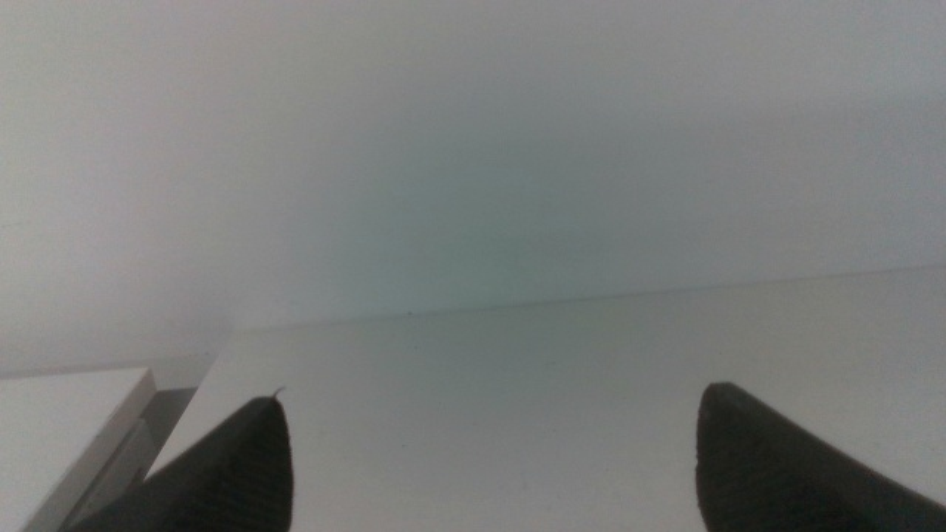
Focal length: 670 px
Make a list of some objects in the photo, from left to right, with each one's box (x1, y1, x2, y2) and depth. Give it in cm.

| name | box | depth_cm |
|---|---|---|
| white cabinet | [0, 368, 155, 532] | 51.6 |
| white cabinet | [154, 270, 946, 532] | 49.0 |

